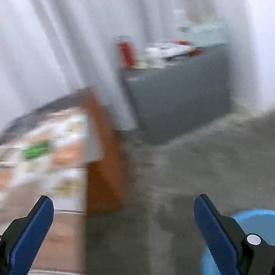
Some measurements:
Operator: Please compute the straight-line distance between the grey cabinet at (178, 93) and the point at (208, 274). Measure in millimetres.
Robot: 815 millimetres
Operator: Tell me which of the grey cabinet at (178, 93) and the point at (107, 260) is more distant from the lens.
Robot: the grey cabinet at (178, 93)
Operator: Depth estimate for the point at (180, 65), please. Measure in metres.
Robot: 0.906 metres
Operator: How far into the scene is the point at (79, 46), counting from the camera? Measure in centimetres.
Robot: 96.7 centimetres
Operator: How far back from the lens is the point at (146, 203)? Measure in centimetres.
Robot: 78.9 centimetres
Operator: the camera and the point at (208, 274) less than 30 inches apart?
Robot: yes
